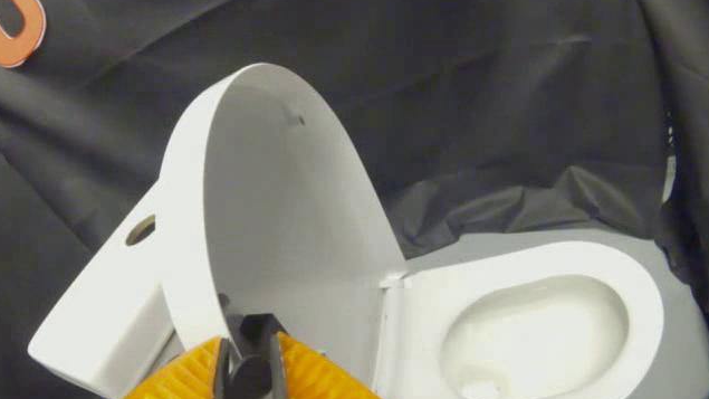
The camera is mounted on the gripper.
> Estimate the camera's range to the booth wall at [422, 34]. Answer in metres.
About 0.730 metres.
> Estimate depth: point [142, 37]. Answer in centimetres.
About 64.4 centimetres.
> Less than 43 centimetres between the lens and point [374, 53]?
No.
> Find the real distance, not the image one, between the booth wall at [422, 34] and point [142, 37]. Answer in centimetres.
About 64.7 centimetres.
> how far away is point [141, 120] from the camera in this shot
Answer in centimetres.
About 78.0 centimetres.
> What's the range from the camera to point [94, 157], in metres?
About 0.811 metres.
